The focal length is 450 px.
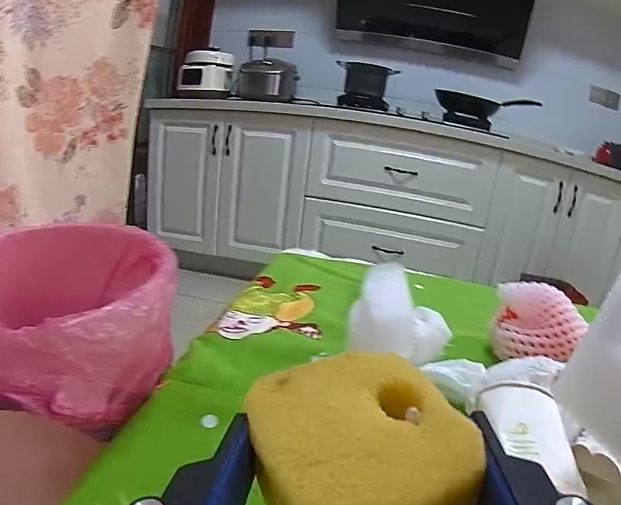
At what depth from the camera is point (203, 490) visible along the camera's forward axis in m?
0.079

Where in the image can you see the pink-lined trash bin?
(37, 322)

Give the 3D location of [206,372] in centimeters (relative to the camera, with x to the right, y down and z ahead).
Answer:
(-7.8, 8.6, 31.7)

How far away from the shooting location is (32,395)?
19.9 centimetres

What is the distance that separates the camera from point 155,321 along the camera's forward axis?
0.272m

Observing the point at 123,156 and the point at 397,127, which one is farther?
the point at 397,127

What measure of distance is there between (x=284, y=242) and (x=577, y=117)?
1578 mm

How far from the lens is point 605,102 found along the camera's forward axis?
1.837 metres

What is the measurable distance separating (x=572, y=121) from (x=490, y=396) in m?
2.198

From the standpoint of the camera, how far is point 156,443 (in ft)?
0.802

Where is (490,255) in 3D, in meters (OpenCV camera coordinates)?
(0.715, 0.000, 1.687)

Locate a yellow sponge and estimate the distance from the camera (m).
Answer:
[363,467], 0.090 m

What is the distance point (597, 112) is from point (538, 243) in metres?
0.918

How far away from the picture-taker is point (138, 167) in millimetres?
2125

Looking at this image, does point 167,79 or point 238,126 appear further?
point 167,79

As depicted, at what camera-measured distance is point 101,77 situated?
57.1 cm

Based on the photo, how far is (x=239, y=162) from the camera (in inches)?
72.51

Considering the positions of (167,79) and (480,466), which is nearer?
(480,466)

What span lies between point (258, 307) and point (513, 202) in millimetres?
1465
